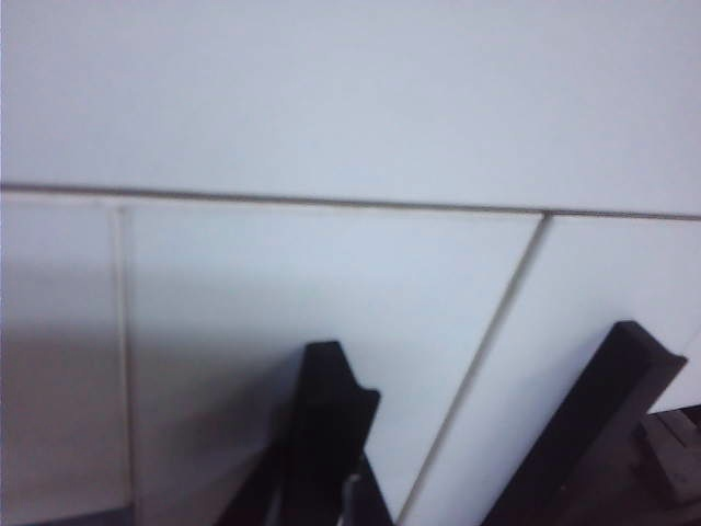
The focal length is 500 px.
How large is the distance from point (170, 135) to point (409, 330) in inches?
2.29

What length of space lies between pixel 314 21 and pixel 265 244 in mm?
33

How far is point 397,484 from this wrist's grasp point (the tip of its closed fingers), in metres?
0.039

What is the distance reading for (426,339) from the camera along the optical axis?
104 mm

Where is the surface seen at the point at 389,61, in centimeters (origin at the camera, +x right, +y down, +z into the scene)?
(0.4, -2.9, 7.0)

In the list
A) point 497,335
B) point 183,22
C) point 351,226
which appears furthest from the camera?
point 497,335

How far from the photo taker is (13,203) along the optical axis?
63 millimetres

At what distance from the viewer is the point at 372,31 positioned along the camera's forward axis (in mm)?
68

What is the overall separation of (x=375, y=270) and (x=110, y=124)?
0.155 feet

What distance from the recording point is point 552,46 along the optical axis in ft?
0.252

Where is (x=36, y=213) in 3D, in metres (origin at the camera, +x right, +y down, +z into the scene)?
(-0.042, -0.007, 0.065)

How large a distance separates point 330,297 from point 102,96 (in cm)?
4.7

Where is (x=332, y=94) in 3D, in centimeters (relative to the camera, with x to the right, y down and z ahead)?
(-0.4, -2.4, 7.0)

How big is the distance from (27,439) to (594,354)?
0.394ft

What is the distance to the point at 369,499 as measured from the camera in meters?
0.080

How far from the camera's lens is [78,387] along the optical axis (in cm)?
8.2

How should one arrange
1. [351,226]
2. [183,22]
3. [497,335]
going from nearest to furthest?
[183,22]
[351,226]
[497,335]

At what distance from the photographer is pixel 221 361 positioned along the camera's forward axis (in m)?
0.088

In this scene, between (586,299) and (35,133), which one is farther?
(586,299)

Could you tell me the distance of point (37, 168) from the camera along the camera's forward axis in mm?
63

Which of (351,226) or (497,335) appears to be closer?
(351,226)

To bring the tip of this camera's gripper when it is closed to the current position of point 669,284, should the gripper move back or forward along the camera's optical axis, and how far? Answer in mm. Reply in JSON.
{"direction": "forward", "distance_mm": 27}

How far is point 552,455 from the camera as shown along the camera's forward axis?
13.3 centimetres

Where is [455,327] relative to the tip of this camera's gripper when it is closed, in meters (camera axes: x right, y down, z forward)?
(0.029, -0.025, 0.010)

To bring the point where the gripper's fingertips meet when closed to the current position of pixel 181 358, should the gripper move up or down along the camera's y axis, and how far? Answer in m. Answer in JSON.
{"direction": "up", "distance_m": 0.022}

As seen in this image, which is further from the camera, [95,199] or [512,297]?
[512,297]

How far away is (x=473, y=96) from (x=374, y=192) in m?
0.021
